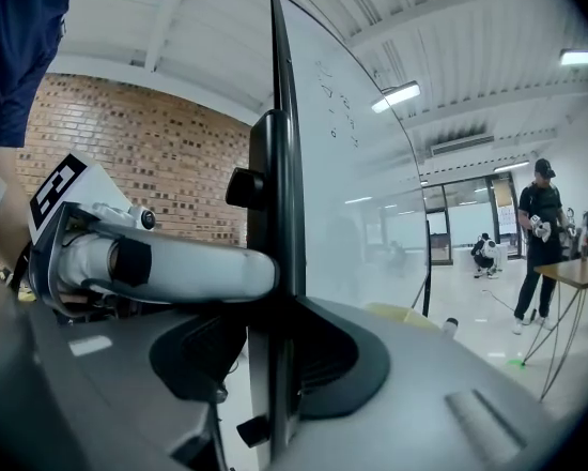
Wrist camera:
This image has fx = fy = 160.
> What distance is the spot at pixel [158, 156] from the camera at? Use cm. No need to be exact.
84
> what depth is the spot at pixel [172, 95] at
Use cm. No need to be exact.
83
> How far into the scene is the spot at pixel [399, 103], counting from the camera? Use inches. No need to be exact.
59
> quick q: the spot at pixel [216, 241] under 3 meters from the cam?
yes
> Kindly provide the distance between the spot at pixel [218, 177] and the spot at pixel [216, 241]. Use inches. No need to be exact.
21
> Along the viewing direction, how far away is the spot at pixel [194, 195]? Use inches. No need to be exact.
42
